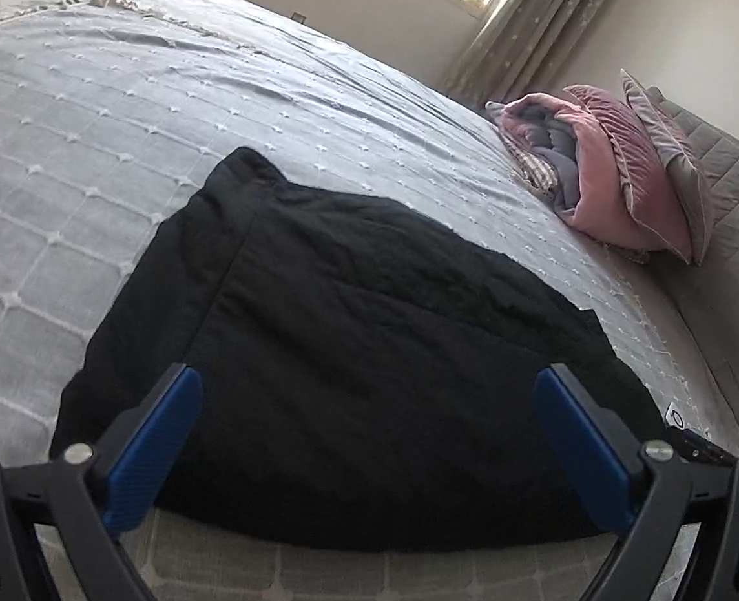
nearer of the spot at (511, 372) and the spot at (494, 53):
the spot at (511, 372)
distance from camera to the spot at (657, 235):
0.90 m
the spot at (419, 357) vs the spot at (567, 170) nearer:
the spot at (419, 357)
camera depth of the spot at (460, 87):
2.11 m
